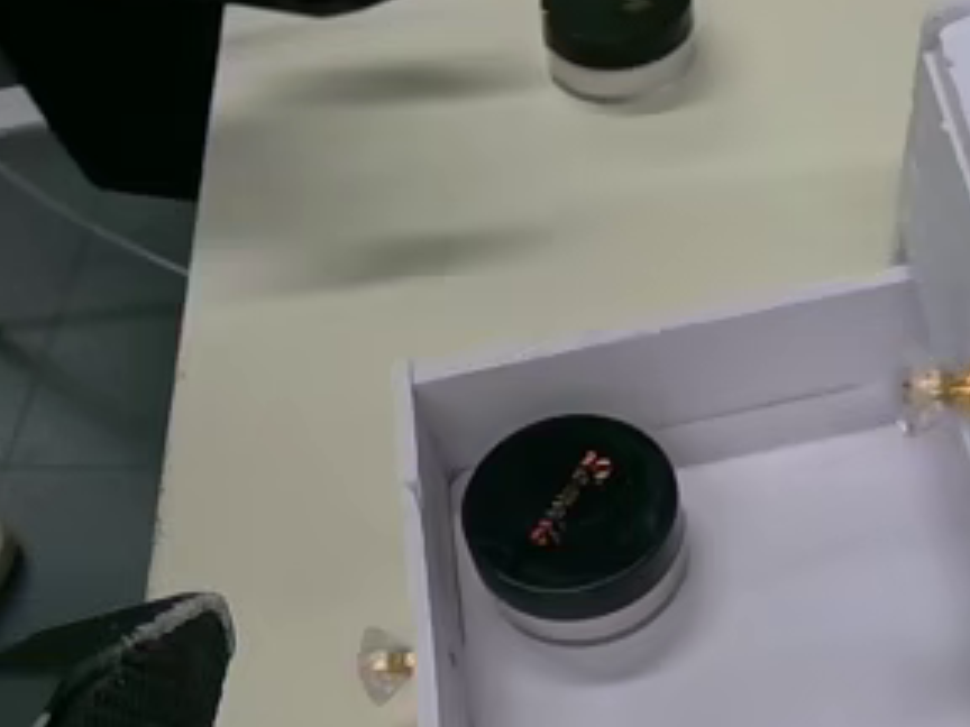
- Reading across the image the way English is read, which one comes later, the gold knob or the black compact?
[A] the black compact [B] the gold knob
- [A] the black compact
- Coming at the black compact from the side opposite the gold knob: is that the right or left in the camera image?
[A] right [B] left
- [A] right
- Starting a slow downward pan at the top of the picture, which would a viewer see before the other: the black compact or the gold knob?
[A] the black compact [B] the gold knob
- [A] the black compact
